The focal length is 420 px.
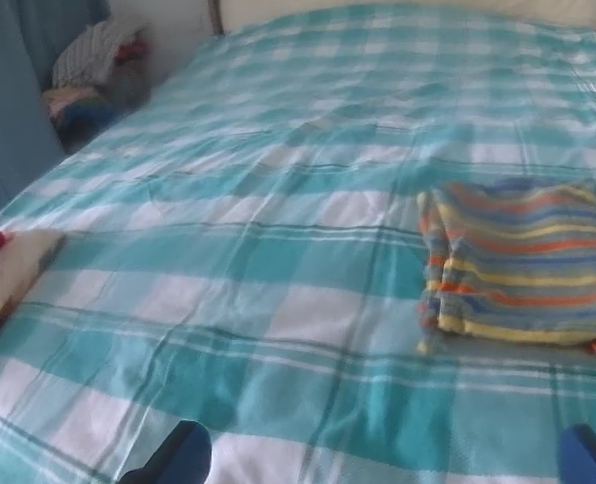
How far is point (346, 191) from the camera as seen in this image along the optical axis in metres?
0.538

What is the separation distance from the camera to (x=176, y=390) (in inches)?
13.15

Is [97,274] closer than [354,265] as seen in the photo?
No

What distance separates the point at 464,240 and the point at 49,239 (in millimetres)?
650

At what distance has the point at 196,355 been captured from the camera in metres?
0.363

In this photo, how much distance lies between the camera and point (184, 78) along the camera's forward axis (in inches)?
64.02

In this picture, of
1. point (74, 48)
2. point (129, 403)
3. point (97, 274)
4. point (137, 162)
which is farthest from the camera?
point (74, 48)

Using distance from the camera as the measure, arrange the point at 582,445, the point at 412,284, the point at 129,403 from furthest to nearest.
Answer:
the point at 412,284 → the point at 129,403 → the point at 582,445

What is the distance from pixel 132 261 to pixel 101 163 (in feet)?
1.960

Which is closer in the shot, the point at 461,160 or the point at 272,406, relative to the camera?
the point at 272,406

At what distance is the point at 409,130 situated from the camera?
0.696 metres

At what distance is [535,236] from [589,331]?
137mm

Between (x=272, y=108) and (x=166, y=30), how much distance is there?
1472 mm

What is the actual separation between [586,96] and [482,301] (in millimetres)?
806

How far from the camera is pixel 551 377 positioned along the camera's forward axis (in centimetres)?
25.6

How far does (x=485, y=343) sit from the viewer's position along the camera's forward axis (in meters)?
0.297

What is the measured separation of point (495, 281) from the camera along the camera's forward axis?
33.2 centimetres

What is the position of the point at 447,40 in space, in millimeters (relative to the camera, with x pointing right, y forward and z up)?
(461, 1230, 703)

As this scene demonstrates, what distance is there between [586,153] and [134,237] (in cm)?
68.2

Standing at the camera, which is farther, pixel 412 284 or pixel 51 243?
pixel 51 243

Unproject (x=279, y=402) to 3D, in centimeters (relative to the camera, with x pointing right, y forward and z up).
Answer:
(-1.7, 30.4, -12.2)

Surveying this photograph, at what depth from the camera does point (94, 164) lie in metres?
1.003

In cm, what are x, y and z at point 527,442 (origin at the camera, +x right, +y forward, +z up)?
(15.0, 22.2, -13.2)
